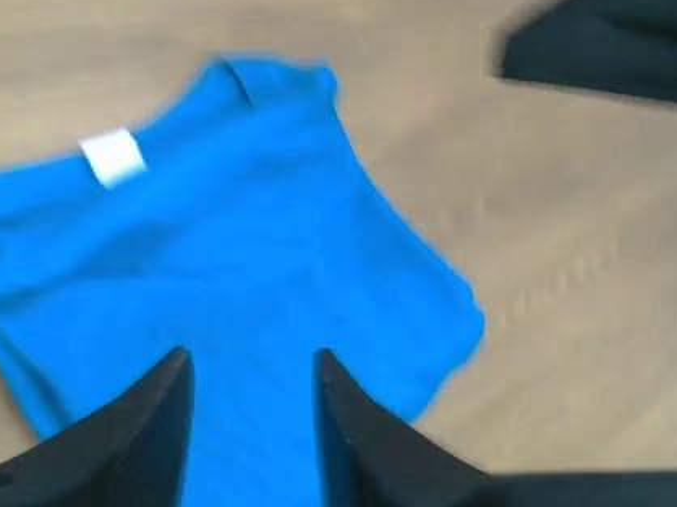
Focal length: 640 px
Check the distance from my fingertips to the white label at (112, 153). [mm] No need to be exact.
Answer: 173
